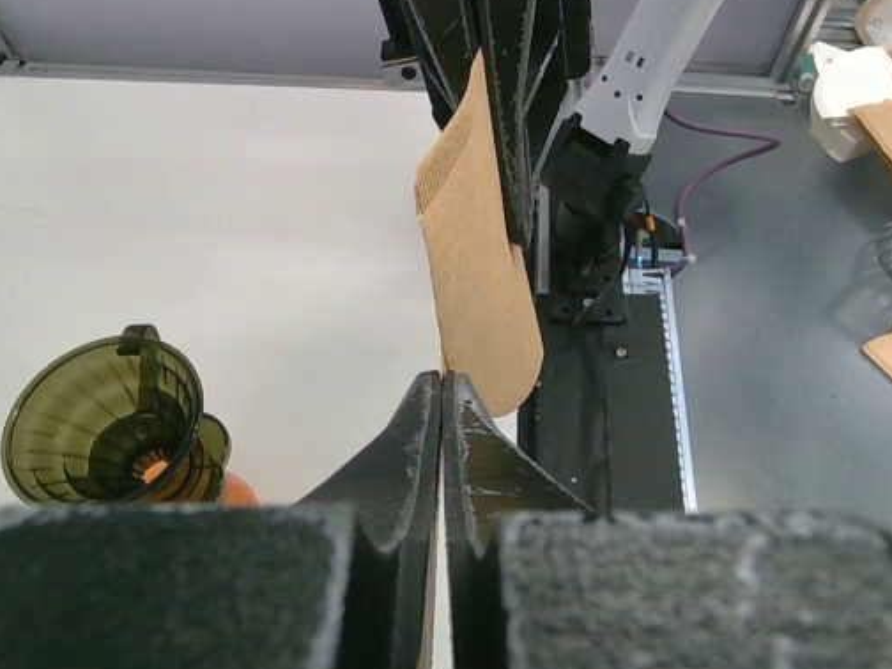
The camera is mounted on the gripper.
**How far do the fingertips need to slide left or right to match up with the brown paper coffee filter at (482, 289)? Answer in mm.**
right by 10mm

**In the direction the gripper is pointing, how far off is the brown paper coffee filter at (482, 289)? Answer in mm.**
26mm

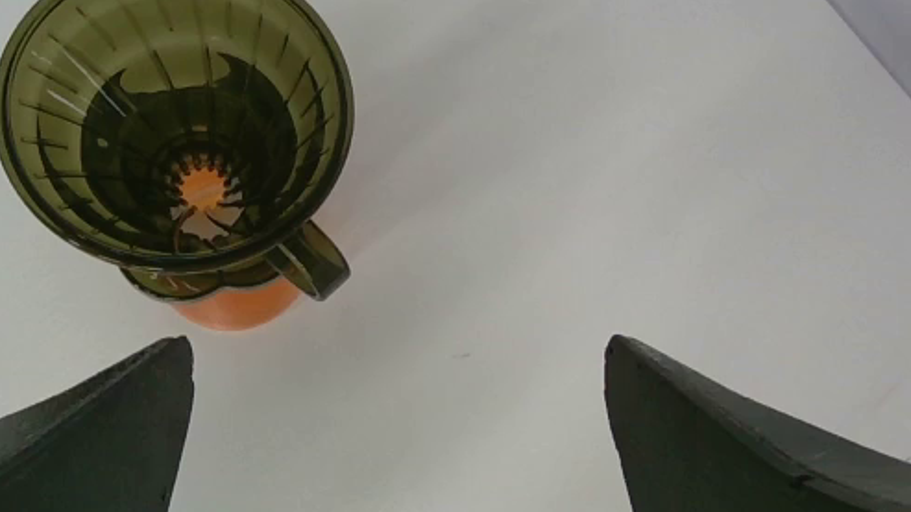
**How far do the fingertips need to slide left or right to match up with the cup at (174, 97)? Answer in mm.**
left by 83mm

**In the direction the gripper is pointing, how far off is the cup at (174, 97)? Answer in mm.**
136mm

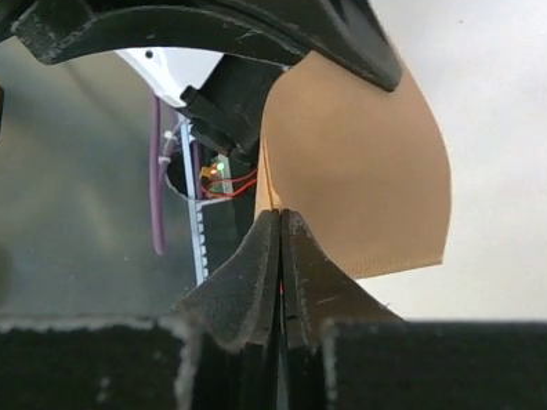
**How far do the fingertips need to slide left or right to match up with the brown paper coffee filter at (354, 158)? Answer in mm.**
right by 23mm

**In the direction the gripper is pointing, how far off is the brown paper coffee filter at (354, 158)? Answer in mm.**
28mm

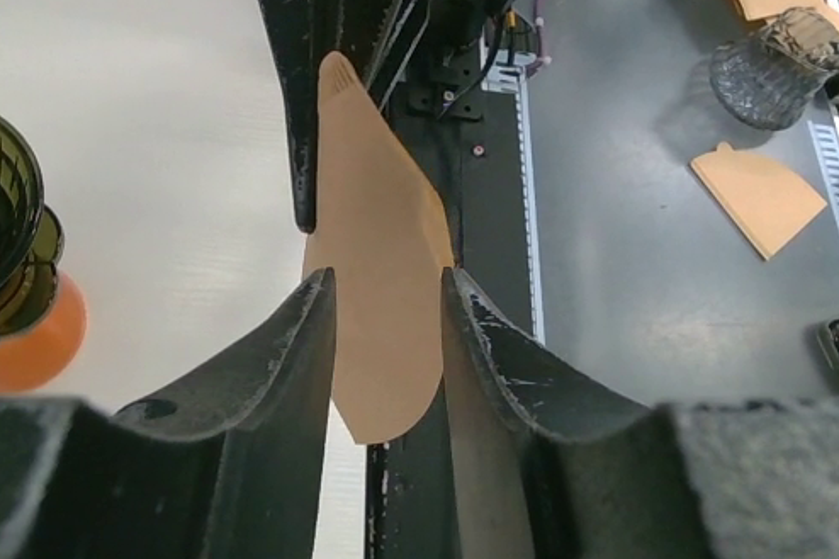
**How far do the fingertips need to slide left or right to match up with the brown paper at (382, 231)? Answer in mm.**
left by 1mm

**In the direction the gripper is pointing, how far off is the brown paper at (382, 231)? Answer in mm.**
19mm

